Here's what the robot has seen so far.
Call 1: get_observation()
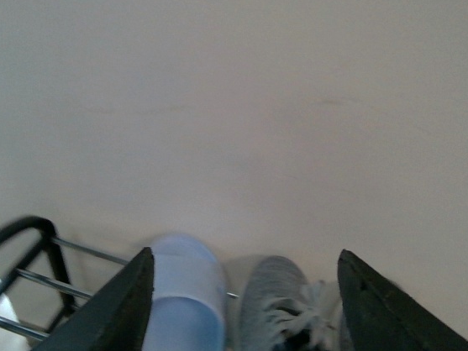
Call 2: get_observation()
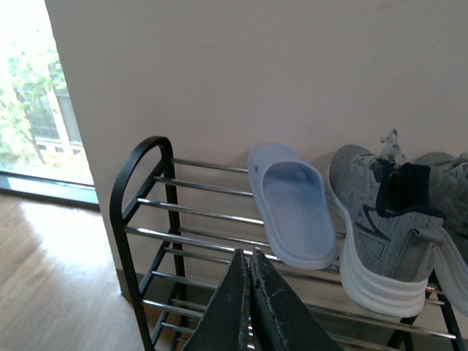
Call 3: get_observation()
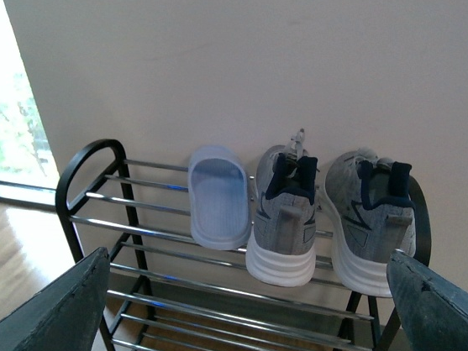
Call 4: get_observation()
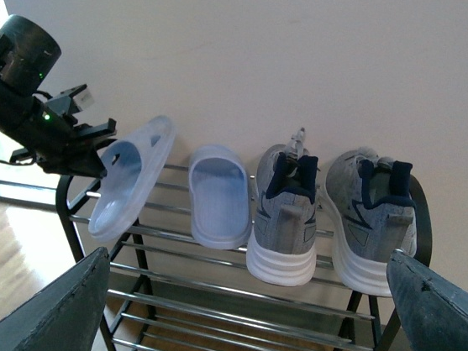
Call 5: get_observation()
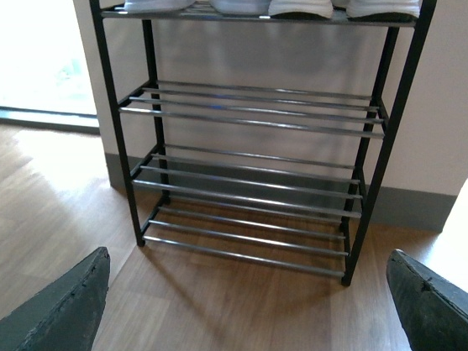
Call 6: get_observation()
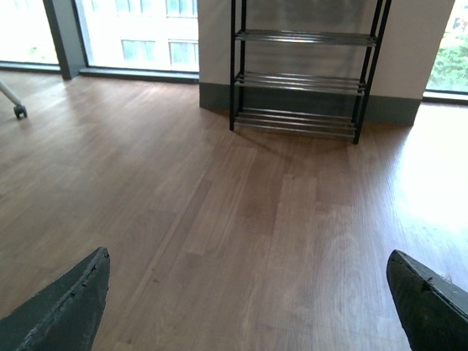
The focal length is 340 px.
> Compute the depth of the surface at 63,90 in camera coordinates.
1773 mm.
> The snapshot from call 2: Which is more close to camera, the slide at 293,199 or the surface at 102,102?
The slide at 293,199.
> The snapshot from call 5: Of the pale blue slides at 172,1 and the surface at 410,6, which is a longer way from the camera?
The pale blue slides at 172,1.
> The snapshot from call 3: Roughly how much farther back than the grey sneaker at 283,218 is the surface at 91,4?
143 mm.
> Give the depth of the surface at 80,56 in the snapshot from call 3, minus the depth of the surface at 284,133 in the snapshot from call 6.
-809 mm.
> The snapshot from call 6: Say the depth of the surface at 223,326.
637 mm.
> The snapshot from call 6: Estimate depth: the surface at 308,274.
749 mm.
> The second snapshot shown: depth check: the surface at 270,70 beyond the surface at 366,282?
Yes.
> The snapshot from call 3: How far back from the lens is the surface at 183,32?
511 mm.
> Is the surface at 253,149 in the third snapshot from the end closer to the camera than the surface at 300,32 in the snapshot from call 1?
No.
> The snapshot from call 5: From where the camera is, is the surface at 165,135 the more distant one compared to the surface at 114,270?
Yes.
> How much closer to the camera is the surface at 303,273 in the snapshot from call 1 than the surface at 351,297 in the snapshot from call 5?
303 mm.
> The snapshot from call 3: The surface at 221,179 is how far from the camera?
533 mm.
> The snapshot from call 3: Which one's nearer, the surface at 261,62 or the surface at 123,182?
The surface at 261,62.
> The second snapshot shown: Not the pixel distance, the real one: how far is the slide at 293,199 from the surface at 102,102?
356 mm.
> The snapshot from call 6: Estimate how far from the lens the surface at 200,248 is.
814 mm.
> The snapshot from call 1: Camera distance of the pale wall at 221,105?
310 mm.
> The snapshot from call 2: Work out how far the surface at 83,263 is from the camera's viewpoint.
1062 mm.
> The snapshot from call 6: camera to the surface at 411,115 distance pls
1385 mm.
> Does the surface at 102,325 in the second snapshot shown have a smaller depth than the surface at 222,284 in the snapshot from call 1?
No.
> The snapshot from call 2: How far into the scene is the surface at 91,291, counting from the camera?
965 mm.
